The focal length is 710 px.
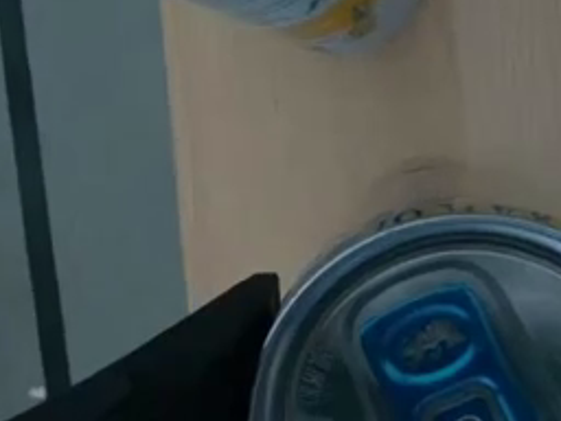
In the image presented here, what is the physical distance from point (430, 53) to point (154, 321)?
134.4 centimetres

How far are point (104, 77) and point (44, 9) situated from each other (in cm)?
22.5

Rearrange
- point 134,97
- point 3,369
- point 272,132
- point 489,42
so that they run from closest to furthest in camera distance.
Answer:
point 489,42
point 272,132
point 134,97
point 3,369

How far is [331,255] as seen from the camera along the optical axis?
84 mm

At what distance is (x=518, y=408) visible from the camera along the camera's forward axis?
7.9 cm

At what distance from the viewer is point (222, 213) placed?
0.253 m

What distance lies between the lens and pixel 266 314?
3.62 inches

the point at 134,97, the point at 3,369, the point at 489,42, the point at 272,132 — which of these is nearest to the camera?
the point at 489,42

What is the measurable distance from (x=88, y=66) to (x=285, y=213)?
55.95 inches

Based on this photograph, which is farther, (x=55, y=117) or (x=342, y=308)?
(x=55, y=117)

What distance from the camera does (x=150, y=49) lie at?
1.493 meters

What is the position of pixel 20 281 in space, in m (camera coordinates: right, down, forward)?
(-0.553, 0.154, 1.671)

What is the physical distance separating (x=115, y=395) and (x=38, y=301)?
166.4 cm

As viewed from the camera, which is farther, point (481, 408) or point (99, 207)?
point (99, 207)

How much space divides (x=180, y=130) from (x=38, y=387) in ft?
5.000

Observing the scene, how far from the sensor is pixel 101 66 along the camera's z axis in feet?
5.100

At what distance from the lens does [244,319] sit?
0.088 m

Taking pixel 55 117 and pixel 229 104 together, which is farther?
pixel 55 117

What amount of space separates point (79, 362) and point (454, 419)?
160.2 centimetres

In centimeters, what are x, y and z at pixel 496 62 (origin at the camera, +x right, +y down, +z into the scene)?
(6.5, -4.5, 20.7)

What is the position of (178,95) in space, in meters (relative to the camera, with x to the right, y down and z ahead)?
(-0.035, -0.041, 0.263)

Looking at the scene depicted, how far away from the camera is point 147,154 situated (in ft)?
4.929

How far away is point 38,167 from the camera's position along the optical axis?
5.390ft
